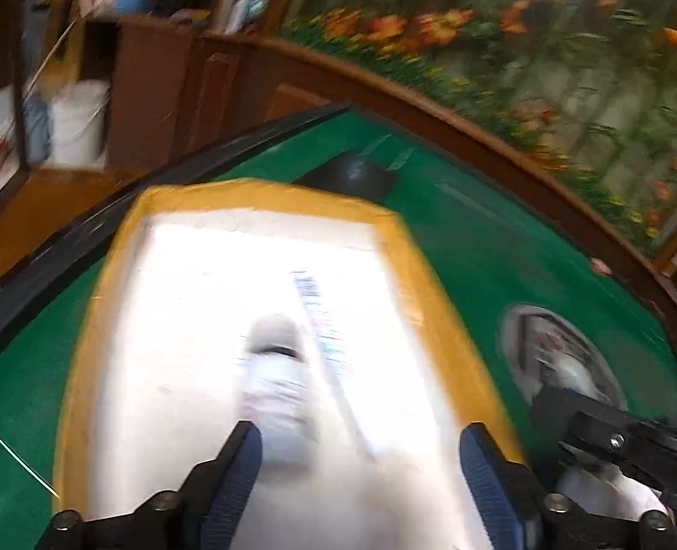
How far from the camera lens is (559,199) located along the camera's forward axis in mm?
1138

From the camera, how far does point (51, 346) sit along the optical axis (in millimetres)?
150

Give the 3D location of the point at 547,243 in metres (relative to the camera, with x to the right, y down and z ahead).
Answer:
(0.342, -0.063, 0.544)

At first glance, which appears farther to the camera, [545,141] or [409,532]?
[545,141]

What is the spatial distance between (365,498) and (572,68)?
1.415 meters

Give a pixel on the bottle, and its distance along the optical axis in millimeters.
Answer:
(276, 385), 151 millimeters

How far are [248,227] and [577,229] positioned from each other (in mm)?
1317

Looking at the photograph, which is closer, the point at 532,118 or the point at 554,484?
the point at 554,484

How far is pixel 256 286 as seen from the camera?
0.225 metres

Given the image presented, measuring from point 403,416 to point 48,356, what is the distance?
197mm

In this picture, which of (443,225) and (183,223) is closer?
(183,223)

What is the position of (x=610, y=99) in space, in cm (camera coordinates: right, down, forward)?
(95.0, -68.7, 96.5)

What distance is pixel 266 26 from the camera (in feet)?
3.714

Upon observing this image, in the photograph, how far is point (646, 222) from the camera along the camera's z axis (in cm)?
109.4

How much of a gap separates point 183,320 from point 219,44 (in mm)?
1327

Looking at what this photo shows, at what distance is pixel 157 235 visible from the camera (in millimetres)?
223

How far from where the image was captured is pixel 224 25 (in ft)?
3.698

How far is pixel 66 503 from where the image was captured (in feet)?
0.278

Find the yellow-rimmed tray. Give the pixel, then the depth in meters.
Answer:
(98, 302), 0.144 meters
